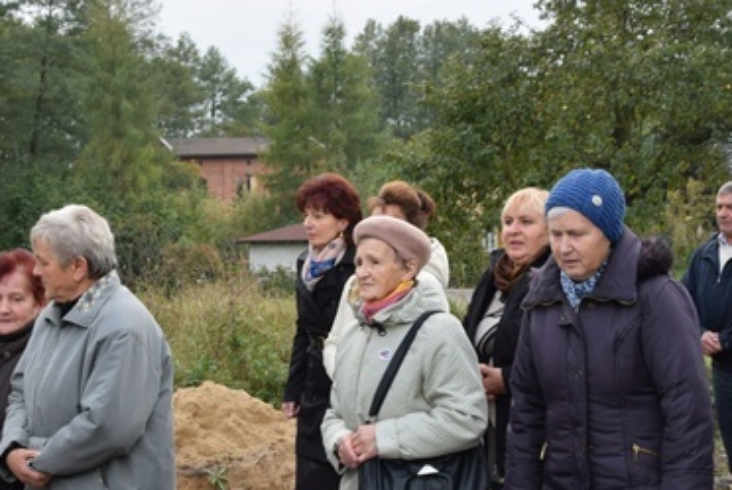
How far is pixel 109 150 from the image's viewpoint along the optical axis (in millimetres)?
59758

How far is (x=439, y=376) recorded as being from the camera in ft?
15.3

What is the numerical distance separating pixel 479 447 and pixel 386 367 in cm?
45

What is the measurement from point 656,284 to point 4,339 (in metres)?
2.51

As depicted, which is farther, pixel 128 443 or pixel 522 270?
pixel 522 270

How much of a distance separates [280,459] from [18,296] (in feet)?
16.3

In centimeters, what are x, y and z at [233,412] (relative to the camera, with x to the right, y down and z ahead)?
(-105, 132, 1047)

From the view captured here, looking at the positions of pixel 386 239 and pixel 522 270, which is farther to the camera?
pixel 522 270

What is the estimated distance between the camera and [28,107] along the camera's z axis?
56.5 meters

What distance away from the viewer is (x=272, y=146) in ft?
210

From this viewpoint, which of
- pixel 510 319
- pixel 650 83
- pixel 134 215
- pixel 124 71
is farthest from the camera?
pixel 124 71

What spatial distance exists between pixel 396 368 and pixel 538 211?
1325mm

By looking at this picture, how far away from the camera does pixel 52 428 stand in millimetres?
4589

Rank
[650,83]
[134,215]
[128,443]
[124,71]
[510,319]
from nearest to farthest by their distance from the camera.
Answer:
[128,443] < [510,319] < [650,83] < [134,215] < [124,71]

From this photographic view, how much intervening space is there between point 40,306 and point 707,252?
4.56m

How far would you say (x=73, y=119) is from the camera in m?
57.3

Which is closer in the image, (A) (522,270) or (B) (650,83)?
(A) (522,270)

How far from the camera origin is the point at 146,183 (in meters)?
58.4

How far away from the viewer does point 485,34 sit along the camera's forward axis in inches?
787

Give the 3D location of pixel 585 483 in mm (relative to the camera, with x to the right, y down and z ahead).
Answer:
(743, 807, 4505)

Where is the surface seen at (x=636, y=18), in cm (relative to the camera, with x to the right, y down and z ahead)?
(421, -352, 2068)

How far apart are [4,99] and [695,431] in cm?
5387

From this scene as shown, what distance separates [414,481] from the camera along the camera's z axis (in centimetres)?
460
